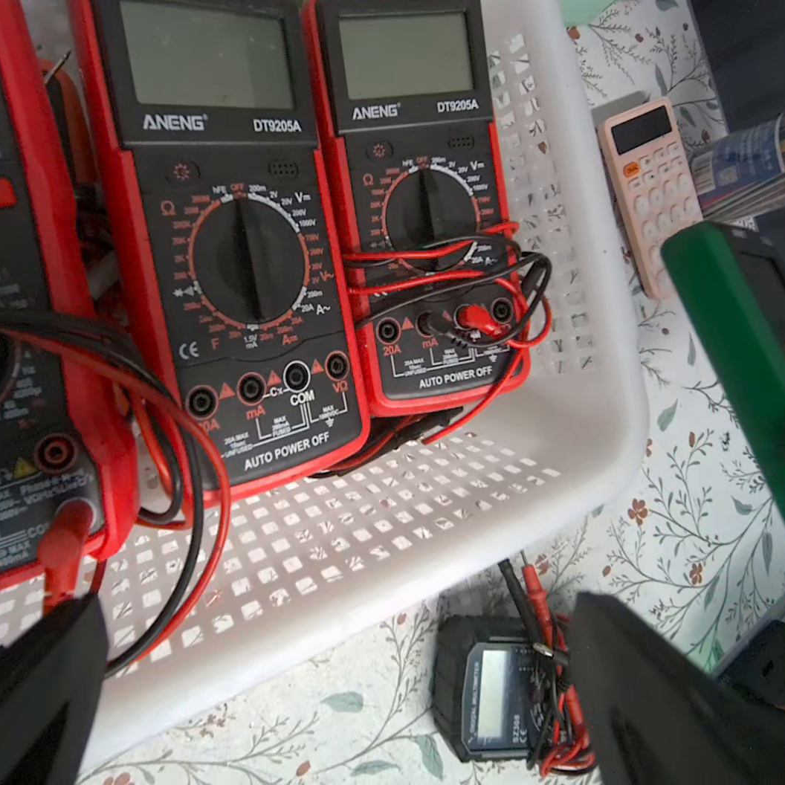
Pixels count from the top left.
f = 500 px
(1) are your jaws left of the white perforated basket near [602, 356]? Answer yes or no.
Solution: Yes.
(2) As the image shows it, is the green multimeter near [760, 395] left or right of the white perforated basket near [602, 356]?
Solution: Right.
